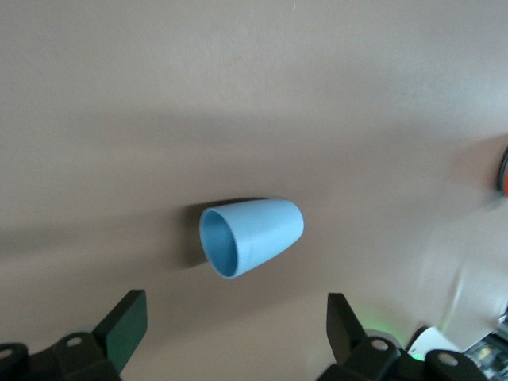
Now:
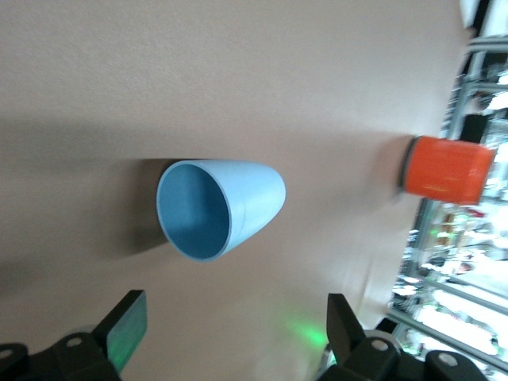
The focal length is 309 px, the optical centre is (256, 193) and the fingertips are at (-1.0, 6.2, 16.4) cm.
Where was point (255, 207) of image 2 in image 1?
[264, 241]
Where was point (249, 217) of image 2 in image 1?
[257, 249]
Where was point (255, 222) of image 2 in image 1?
[266, 252]
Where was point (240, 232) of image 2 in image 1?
[250, 260]
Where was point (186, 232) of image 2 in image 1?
[218, 256]
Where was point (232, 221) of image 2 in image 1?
[239, 253]
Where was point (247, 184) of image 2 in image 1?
[256, 224]
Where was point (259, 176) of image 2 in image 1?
[272, 214]
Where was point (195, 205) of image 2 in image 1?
[223, 238]
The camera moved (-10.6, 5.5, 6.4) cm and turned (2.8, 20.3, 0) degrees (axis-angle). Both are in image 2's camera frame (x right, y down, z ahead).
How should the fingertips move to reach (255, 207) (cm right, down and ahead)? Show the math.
In image 1: (264, 241)
Lens distortion: small
Without the rotation = (264, 241) rotated by (-2.8, -20.3, 0) degrees = (150, 260)
Disparity in x = 150 - 255 = -105 px
Pixels from centre = 150 - 256 = -106 px
Depth = (focal length * move right - pixels from centre * move ahead) / disparity = (309 * (-10.6) - (-106) * 6.4) / (-105) = (-3275.4 - (-678.4)) / (-105) = -2597 / (-105) = 24.7 cm
Right of the camera = (x - centre x) * depth / focal length = (255 - 256) * 24.7 / 309 = -0.1 cm
Down from the camera = (y - centre y) * depth / focal length = (207 - 193) * 24.7 / 309 = 1.1 cm
From the fingertips = (right, down, depth) - fingertips = (-0.1, 1.1, 24.7) - (-1.0, 6.2, 16.4) = (0.9, -5.1, 8.3) cm
Between the fingers? no
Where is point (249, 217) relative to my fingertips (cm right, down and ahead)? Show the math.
In image 1: (257, 249)
Lens distortion: small
Without the rotation = (257, 249) rotated by (-2.8, -20.3, 0) degrees = (142, 269)
Disparity in x = 142 - 249 = -107 px
Pixels from centre = 142 - 256 = -114 px
Depth = (focal length * move right - pixels from centre * move ahead) / disparity = (309 * (-10.6) - (-114) * 6.4) / (-107) = (-3275.4 - (-729.6)) / (-107) = -2545.8 / (-107) = 23.8 cm
Right of the camera = (x - centre x) * depth / focal length = (249 - 256) * 23.8 / 309 = -0.5 cm
Down from the camera = (y - centre y) * depth / focal length = (217 - 193) * 23.8 / 309 = 1.8 cm
From the fingertips = (right, down, depth) - fingertips = (-0.5, 1.8, 23.8) - (-1.0, 6.2, 16.4) = (0.5, -4.4, 7.4) cm
Between the fingers? no
